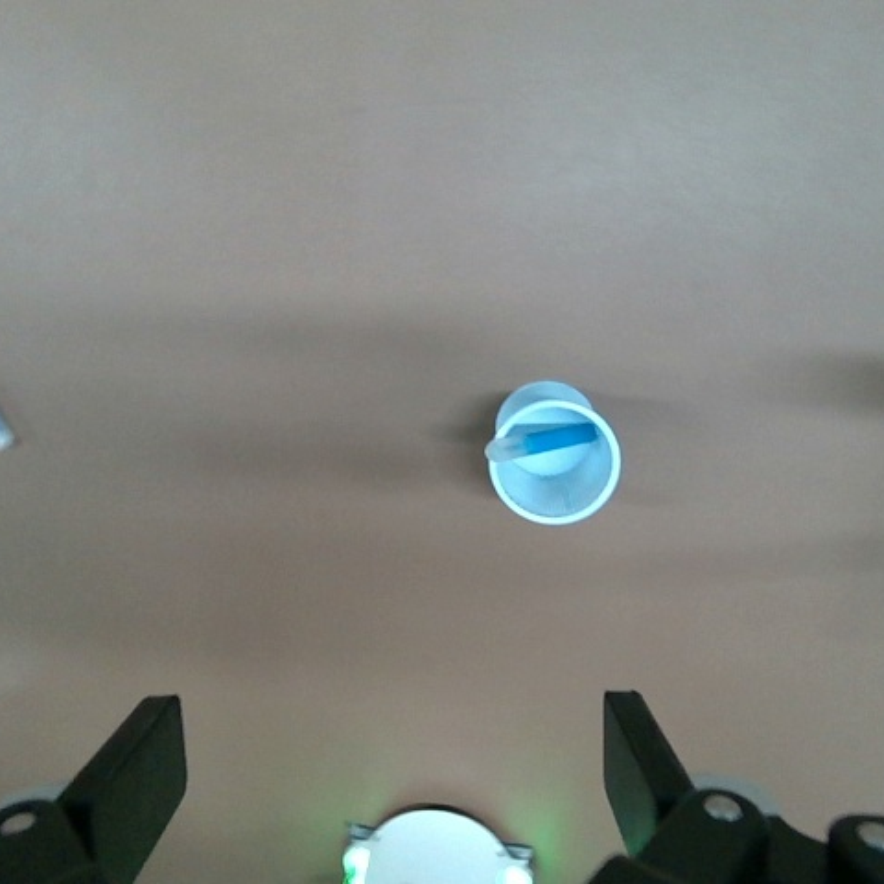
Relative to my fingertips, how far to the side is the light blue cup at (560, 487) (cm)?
right by 10.7cm

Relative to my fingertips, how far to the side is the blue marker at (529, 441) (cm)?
right by 7.7cm

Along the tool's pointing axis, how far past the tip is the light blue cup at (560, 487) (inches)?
approx. 15.2in

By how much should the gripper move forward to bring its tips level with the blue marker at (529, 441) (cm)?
approx. 34.6cm

